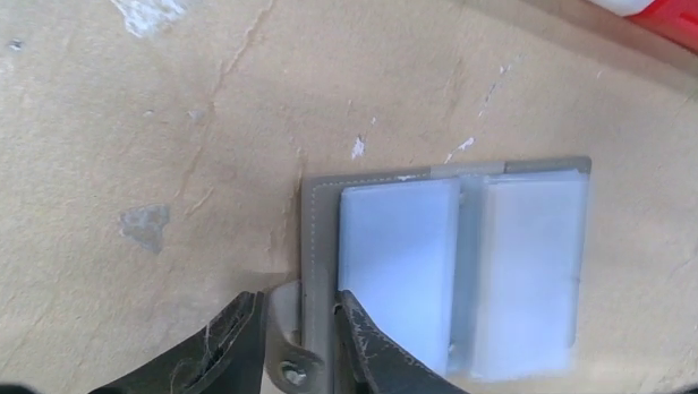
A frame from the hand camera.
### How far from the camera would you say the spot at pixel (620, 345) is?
301 mm

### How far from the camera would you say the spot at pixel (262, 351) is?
136 mm

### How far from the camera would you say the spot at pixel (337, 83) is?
186 mm

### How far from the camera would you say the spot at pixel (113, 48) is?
149 mm

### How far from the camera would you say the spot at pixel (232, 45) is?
166 mm

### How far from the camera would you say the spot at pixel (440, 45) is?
204 mm

